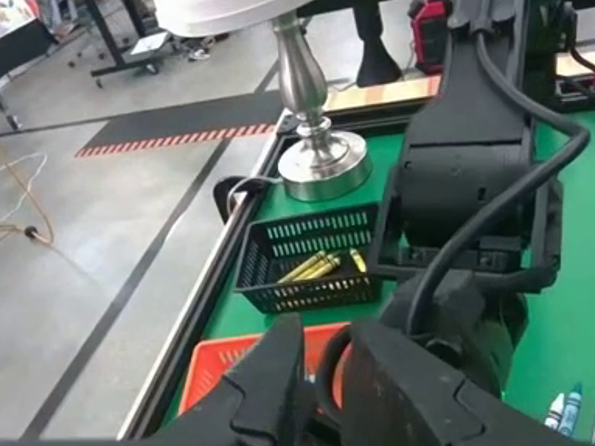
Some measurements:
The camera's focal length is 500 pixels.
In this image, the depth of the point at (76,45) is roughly 5.39 metres.
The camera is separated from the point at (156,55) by 4.23 metres.
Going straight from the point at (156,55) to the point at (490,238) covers 4.42 metres.
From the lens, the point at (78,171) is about 3.09 metres away.
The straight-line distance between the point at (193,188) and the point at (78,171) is 1.01 metres.
